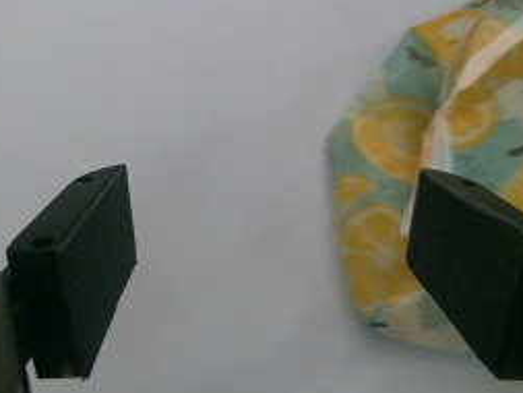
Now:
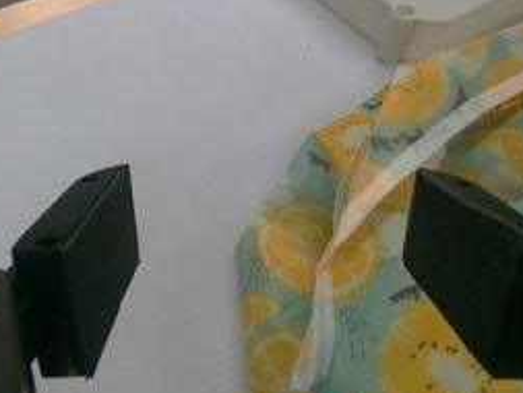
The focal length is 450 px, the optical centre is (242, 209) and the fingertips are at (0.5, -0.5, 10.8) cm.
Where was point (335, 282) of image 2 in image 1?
[453, 132]
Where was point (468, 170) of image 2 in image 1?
out of view
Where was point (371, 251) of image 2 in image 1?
[487, 112]
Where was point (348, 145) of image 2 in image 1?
[452, 36]
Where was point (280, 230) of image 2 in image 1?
[373, 125]
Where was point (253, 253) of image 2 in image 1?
[346, 141]
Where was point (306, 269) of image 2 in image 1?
[401, 160]
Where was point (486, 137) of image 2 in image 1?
out of view
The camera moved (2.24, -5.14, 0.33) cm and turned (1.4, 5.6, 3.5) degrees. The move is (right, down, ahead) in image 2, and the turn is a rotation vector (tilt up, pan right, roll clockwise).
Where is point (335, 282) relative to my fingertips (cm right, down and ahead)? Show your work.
Match in image 1: (453, 132)
Lens distortion: small
With the camera's turn undone = (453, 132) rotated by (-1.4, -5.6, -3.5) degrees = (396, 135)
Disparity in y = 135 − 282 = -147 px
Pixels from centre = 135 − 209 = -74 px
Depth = (focal length × move down − pixels from centre × move ahead) ÷ disparity = (450 × (-5.14) − (-74) × 0.33) ÷ (-147) = (-2313 − (-24.42)) ÷ (-147) = -2288.58 ÷ (-147) = 15.6 cm
Right of the camera = (x − centre x) × depth ÷ focal length = (335 − 242) × 15.6 ÷ 450 = 3.2 cm
Down from the camera = (y − centre y) × depth ÷ focal length = (282 − 209) × 15.6 ÷ 450 = 2.5 cm
From the fingertips = (right, down, depth) − fingertips = (3.2, 2.5, 15.6) − (0.5, -0.5, 10.8) = (2.7, 3.0, 4.8) cm
Would closing now pinch that exact spot? no
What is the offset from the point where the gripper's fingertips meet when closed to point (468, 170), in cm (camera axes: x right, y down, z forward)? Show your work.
Match in image 1: out of view, so can't triangulate
Estimated depth ≈ 20.2 cm
Right of the camera = (x − centre x) × depth ÷ focal length = (468 − 242) × 20.2 ÷ 450 = 10.1 cm
Down from the camera = (y − centre y) × depth ÷ focal length = (170 − 209) × 20.2 ÷ 450 = -1.8 cm
From the fingertips = (right, down, depth) − fingertips = (10.1, -1.8, 20.2) − (0.5, -0.5, 10.8) = (9.6, -1.3, 9.4) cm
Would closing now pinch that exact spot? no
